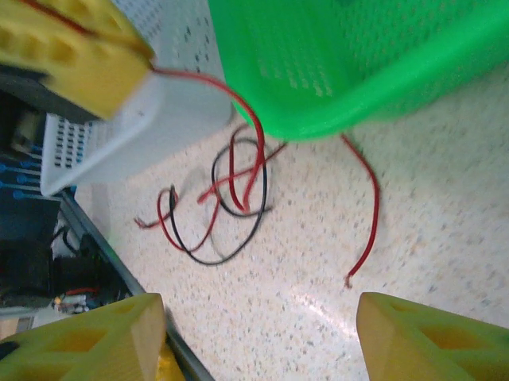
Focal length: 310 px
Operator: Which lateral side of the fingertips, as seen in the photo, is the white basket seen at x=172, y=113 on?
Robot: left
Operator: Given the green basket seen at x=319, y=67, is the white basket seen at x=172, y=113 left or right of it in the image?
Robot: left
